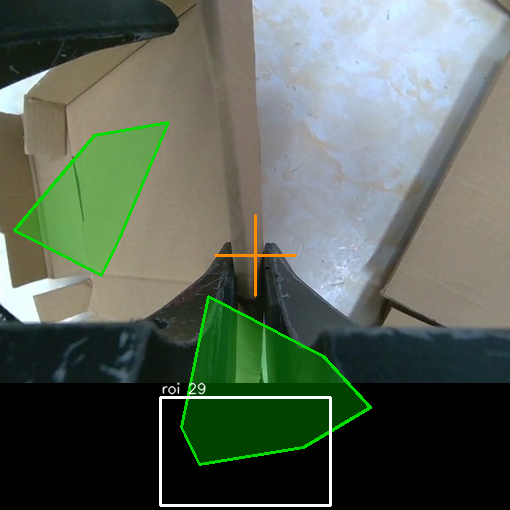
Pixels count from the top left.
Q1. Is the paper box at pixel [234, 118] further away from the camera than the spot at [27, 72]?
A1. Yes.

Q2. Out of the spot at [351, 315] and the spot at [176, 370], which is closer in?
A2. The spot at [176, 370].

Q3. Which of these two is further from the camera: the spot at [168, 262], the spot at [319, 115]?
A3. The spot at [319, 115].

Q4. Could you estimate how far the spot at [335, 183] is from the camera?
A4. 27.7 centimeters.

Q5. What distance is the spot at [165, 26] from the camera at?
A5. 12.6 centimeters.

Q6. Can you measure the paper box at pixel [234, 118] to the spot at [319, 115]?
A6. 16.8 centimeters.

